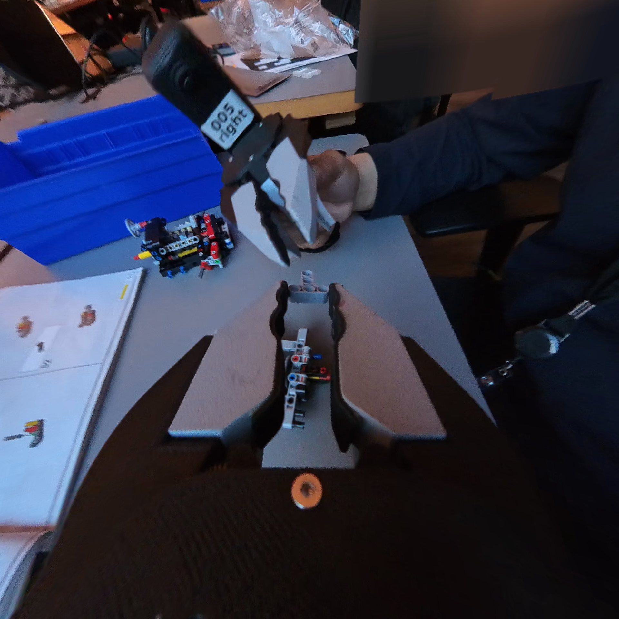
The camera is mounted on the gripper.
Input: Is the blue bin located at x=100, y=174 or the open booklet located at x=60, y=368 the nearer one?
Output: The open booklet.
Input: Assess if the surface at x=121, y=86 is at a larger distance from the camera than the small half-built model located at x=296, y=378. Write 1 for yes and 0 for no.
Output: 1
Input: How far is the bigger model located at x=184, y=244 from me, looking through this camera? (in centimeters)
Output: About 31.3 cm.
Input: How far does the camera sit from the surface at x=364, y=516? (in centimeters)
Output: About 4.6 cm.
